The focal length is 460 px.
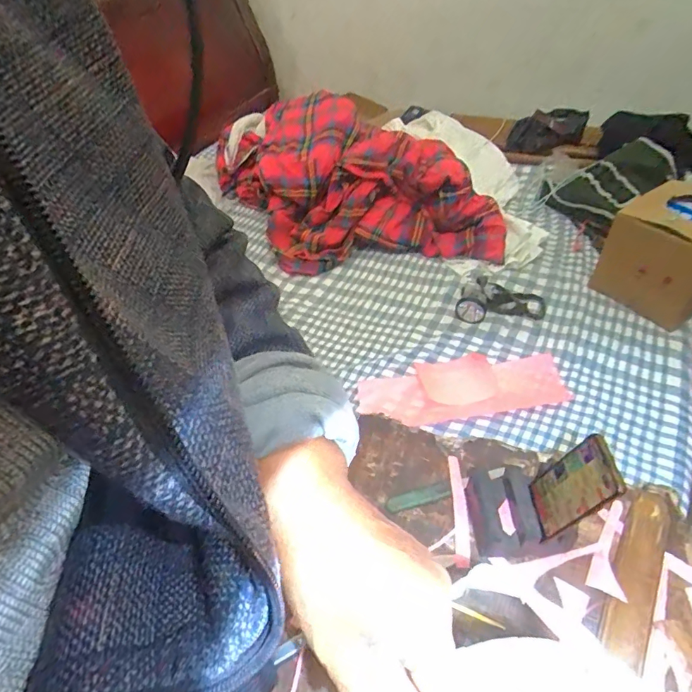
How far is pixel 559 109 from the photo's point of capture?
1779 millimetres

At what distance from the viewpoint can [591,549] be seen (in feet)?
2.09

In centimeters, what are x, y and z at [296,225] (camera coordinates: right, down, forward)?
(-17.2, -41.8, 159.0)

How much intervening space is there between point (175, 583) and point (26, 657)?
5.0cm

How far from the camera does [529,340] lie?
116.5cm

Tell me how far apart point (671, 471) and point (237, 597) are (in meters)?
1.04

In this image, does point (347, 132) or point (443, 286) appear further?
point (347, 132)

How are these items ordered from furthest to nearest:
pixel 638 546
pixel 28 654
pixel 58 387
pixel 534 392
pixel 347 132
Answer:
1. pixel 347 132
2. pixel 534 392
3. pixel 638 546
4. pixel 28 654
5. pixel 58 387

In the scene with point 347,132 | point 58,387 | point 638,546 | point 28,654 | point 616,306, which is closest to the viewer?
point 58,387

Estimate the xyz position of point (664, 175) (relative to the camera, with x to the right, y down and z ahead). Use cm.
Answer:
(102.3, -54.8, 147.5)

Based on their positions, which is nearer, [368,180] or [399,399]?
[399,399]

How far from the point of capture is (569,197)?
1.52 meters

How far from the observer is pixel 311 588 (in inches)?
9.40

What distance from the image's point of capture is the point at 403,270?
4.739 feet

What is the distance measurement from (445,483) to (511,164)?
1593mm

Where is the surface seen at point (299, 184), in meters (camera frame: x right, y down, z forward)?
(-0.161, -0.562, 1.605)

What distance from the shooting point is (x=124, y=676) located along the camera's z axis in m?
0.14

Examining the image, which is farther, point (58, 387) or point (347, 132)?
point (347, 132)

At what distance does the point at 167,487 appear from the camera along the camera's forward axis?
10.4 cm

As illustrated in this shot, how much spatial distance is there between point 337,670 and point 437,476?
514mm

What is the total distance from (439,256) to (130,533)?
1.40 metres

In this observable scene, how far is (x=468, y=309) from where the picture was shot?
1248mm

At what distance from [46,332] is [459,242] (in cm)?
145.9
